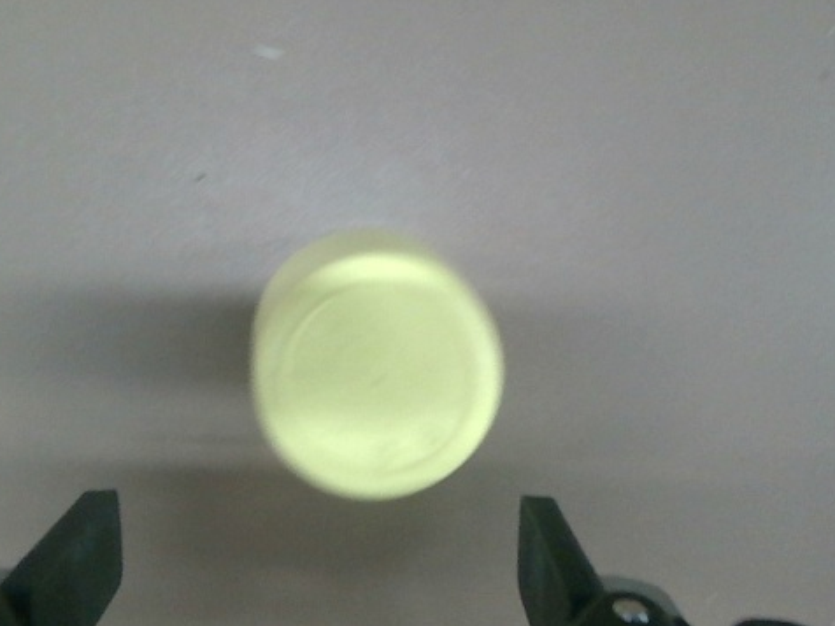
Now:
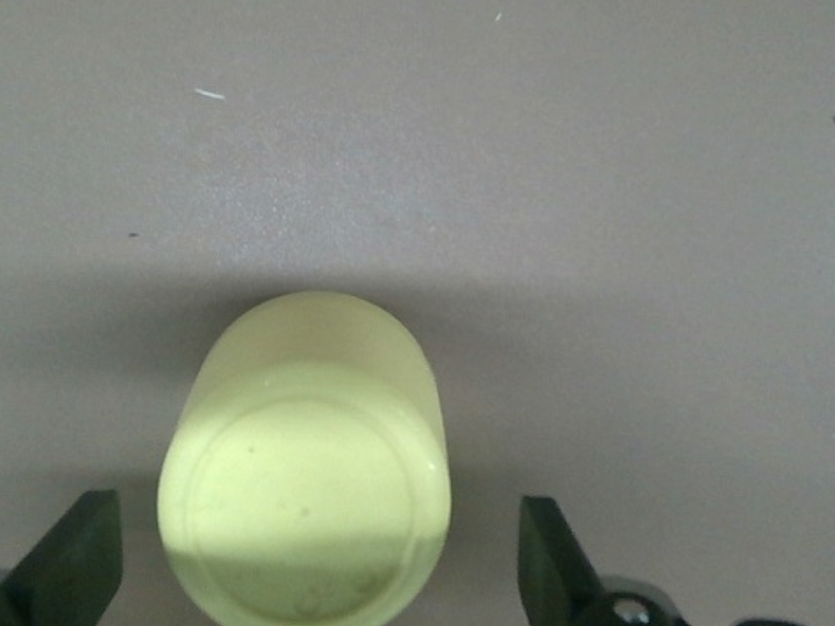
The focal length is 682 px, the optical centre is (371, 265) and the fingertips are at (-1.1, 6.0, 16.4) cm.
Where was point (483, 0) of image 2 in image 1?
out of view
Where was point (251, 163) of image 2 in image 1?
[306, 114]
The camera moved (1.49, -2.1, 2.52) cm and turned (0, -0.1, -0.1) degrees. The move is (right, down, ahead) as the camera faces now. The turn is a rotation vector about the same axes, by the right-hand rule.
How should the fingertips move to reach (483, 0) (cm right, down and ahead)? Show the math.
Match in image 1: out of view, so can't triangulate
Depth ≈ 21.1 cm
Right of the camera = (x − centre x) × depth / focal length = (483 − 371) × 21.1 / 682 = 3.5 cm
Down from the camera = (y − centre y) × depth / focal length = (0 − 265) × 21.1 / 682 = -8.2 cm
Offset = (right, down, depth) − fingertips = (3.5, -8.2, 21.1) − (-1.1, 6.0, 16.4) = (4.6, -14.2, 4.7) cm
Between the fingers? no
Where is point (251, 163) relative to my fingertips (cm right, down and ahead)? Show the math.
Match in image 1: (306, 114)
Lens distortion: small
Without the rotation = (306, 114) rotated by (0, 0.1, 0.1) degrees = (307, 114)
Shift in x = 307 − 251 = 56 px
Pixels from centre = 307 − 371 = -64 px
Depth = (focal length × move right − pixels from centre × move ahead) / shift = (682 × 1.49 − (-64) × 2.52) / 56 = (1016.18 − (-161.28)) / 56 = 1177.46 / 56 = 21.0 cm
Right of the camera = (x − centre x) × depth / focal length = (251 − 371) × 21.0 / 682 = -3.7 cm
Down from the camera = (y − centre y) × depth / focal length = (163 − 265) × 21.0 / 682 = -3.1 cm
Offset = (right, down, depth) − fingertips = (-3.7, -3.1, 21.0) − (-1.1, 6.0, 16.4) = (-2.6, -9.1, 4.6) cm
Between the fingers? no
